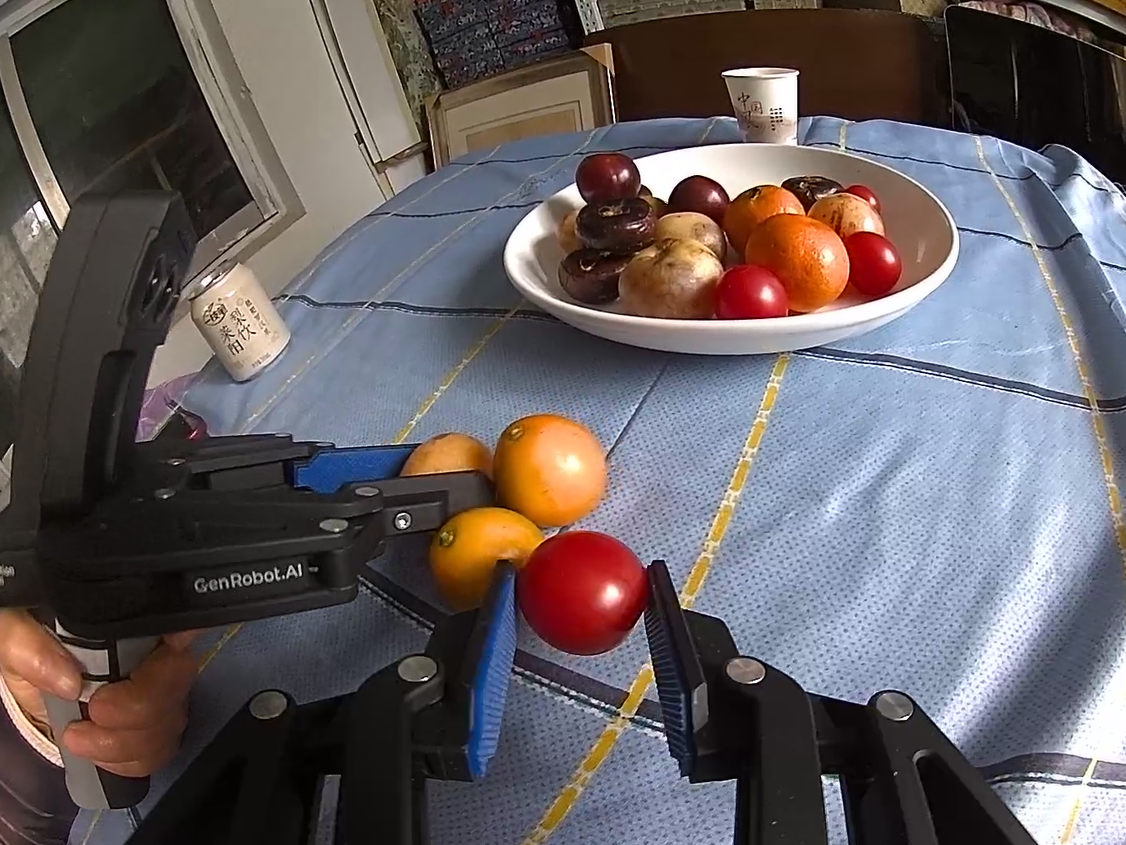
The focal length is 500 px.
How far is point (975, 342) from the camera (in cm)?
18.3
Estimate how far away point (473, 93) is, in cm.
125.5
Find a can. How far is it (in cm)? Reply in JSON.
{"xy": [232, 309], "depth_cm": 30.9}
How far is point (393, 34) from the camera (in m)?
1.140
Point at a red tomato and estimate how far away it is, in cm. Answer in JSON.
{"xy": [581, 590], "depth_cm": 10.6}
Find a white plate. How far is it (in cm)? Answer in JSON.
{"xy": [917, 224], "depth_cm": 21.9}
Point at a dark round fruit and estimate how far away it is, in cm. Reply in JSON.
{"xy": [604, 176], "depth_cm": 27.2}
